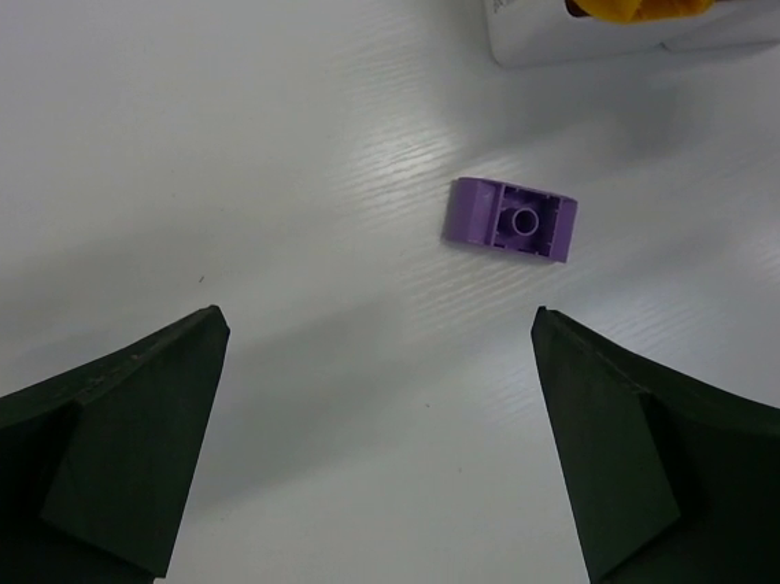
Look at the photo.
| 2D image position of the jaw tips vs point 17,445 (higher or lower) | Higher. |
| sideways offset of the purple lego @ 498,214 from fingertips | Right: 0.053 m. |
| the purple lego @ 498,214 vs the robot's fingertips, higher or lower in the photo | Higher. |
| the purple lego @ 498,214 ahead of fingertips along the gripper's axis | 0.093 m. |
